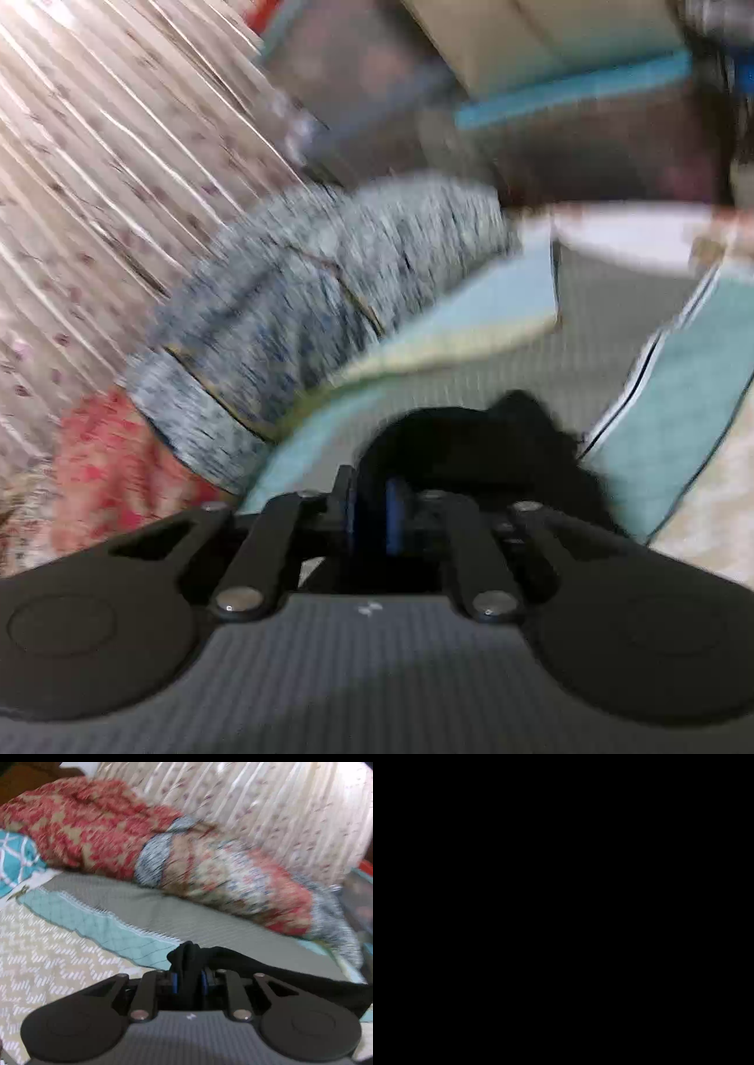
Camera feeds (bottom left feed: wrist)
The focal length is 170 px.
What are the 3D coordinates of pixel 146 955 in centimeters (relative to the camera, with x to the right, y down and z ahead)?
(-8.1, 6.2, 30.5)

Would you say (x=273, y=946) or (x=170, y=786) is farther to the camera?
(x=170, y=786)

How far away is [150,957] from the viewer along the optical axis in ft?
0.998

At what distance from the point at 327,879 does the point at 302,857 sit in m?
0.315

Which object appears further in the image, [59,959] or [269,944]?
[269,944]

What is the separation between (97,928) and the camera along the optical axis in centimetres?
30.7

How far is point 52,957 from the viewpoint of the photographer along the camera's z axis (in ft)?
0.694

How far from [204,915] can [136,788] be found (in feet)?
3.128

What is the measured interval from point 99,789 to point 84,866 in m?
0.477

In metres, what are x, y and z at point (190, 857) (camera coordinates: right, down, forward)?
(-0.001, -0.189, 0.484)

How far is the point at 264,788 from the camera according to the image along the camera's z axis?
0.761 m

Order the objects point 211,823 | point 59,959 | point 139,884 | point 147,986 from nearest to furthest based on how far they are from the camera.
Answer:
point 147,986, point 59,959, point 139,884, point 211,823

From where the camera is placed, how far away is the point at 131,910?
38.5 cm

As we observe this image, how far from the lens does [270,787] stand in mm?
752

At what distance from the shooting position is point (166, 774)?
755mm

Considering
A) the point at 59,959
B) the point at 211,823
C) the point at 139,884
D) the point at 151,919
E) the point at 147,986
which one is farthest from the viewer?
the point at 211,823

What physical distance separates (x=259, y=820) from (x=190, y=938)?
0.957 meters

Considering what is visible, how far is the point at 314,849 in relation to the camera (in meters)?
0.942

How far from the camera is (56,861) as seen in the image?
1.259 ft

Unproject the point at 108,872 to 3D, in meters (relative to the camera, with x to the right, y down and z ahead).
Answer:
(-0.229, -0.137, 0.432)

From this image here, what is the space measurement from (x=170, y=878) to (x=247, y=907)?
0.240 meters

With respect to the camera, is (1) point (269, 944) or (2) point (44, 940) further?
(1) point (269, 944)

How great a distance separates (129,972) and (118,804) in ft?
2.387
